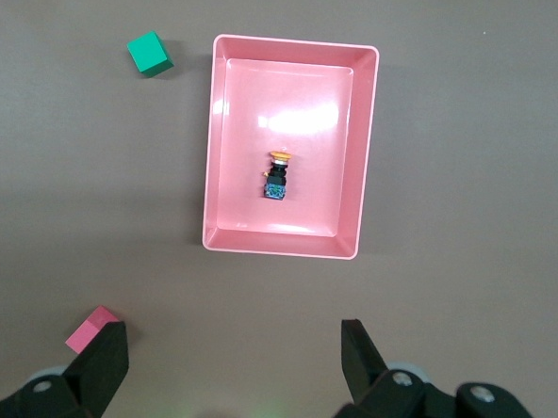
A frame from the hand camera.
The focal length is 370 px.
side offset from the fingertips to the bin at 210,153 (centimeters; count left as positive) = 6.0
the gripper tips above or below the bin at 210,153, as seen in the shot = below
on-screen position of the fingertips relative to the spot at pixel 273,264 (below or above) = below
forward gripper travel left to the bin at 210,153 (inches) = 16.4
